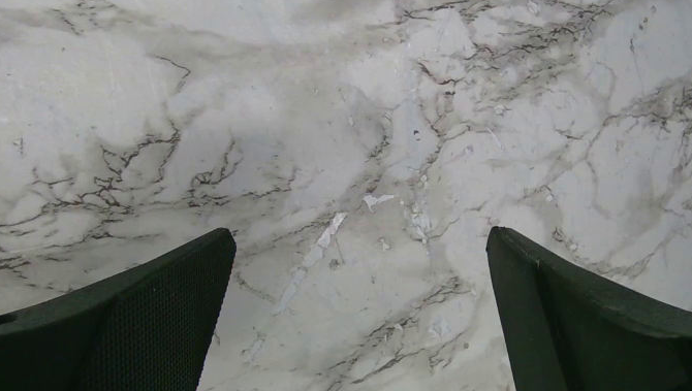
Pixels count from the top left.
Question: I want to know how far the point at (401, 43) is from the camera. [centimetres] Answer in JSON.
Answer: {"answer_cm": 23.5}

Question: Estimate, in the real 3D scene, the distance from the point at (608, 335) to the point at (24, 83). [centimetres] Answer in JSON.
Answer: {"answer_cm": 20.8}

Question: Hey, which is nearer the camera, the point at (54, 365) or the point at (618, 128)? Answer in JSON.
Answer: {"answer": "point at (54, 365)"}

